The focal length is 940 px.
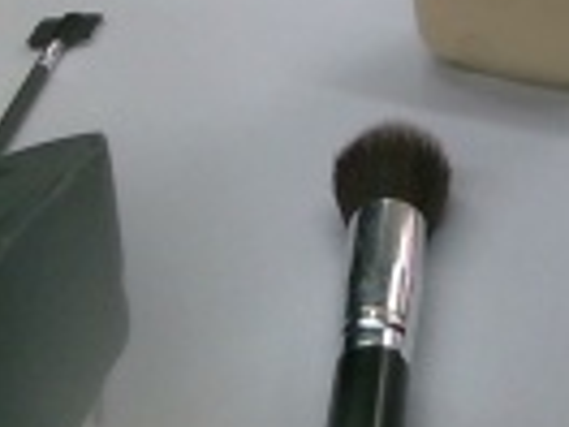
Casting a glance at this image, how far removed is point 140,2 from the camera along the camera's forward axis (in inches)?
17.03

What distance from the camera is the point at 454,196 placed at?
0.28m

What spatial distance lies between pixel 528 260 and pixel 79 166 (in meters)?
0.18

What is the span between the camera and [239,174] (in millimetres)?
306

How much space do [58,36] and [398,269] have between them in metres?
0.23

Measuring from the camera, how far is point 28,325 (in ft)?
0.27

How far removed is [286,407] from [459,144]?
113 mm

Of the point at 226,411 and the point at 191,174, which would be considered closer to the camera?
the point at 226,411

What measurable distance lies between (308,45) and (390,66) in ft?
0.13

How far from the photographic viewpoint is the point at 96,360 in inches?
3.65

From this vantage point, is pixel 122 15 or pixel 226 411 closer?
pixel 226 411

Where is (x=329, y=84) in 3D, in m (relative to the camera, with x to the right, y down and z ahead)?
(0.017, -0.047, 0.345)

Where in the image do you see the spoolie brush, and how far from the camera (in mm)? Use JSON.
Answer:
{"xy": [36, 79], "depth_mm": 378}

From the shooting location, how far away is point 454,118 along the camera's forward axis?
312 millimetres

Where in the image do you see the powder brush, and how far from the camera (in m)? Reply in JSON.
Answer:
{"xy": [372, 364], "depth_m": 0.210}

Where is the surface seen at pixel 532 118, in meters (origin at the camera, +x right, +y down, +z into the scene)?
(0.082, -0.031, 0.304)

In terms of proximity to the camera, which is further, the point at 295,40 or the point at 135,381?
the point at 295,40

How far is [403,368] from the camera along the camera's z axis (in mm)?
211

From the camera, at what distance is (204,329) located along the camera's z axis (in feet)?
0.83
